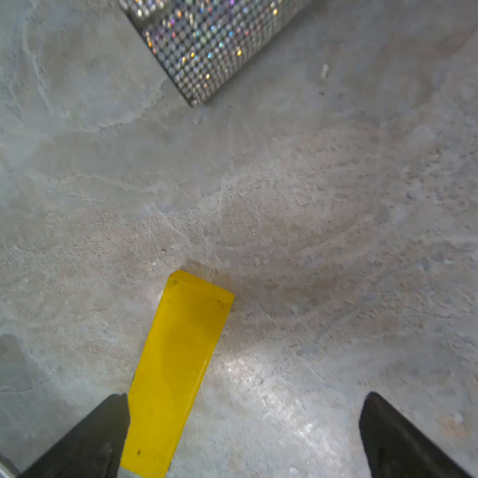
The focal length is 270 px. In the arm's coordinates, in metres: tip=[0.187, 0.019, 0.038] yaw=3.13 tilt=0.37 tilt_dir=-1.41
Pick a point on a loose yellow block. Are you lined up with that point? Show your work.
Loose yellow block: pixel (178, 363)
Where the gripper would land: (248, 357)
Offset right in the image ~ -0.029 m
Offset up in the image ~ 0.004 m
Image right, in the arm's axes = (cos(yaw), sin(yaw)) = (cos(3.13), sin(3.13)) = (-1.000, 0.012)
Image up, in the arm's axes = (-sin(yaw), cos(yaw)) = (-0.012, -1.000)
Move = offset right * image right + offset up * image up = -0.029 * (-1.000, 0.012) + 0.004 * (-0.012, -1.000) = (0.029, -0.004) m
Target = tip + move = (0.187, 0.019) + (0.029, -0.004) = (0.216, 0.015) m
Length of the move = sqrt(0.029**2 + (-0.004)**2) = 0.029 m
Lined up (within 0.02 m)? 0.029 >= 0.02, so no
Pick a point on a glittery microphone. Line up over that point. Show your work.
Glittery microphone: pixel (203, 41)
Where the gripper would land: (248, 357)
Offset right in the image ~ -0.011 m
Offset up in the image ~ 0.113 m
Image right, in the arm's axes = (cos(yaw), sin(yaw)) = (cos(3.13), sin(3.13)) = (-1.000, 0.012)
Image up, in the arm's axes = (-sin(yaw), cos(yaw)) = (-0.012, -1.000)
Move = offset right * image right + offset up * image up = -0.011 * (-1.000, 0.012) + 0.113 * (-0.012, -1.000) = (0.010, -0.113) m
Target = tip + move = (0.187, 0.019) + (0.010, -0.113) = (0.197, -0.094) m
Length of the move = sqrt(0.010**2 + (-0.113)**2) = 0.113 m
Lined up before the move (within 0.02 m)? 0.113 >= 0.02, so no
